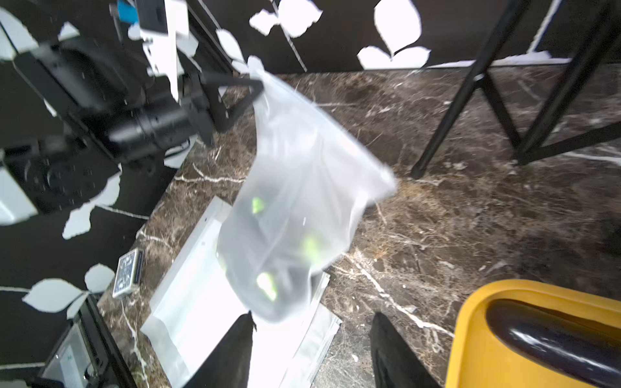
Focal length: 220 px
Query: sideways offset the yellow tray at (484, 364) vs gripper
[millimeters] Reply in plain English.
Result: It's 180 millimeters to the right.
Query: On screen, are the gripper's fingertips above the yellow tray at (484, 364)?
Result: Yes.
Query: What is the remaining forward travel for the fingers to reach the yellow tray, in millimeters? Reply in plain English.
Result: Approximately 67 millimeters.
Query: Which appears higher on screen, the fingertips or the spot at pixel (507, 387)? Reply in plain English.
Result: The fingertips are higher in the image.
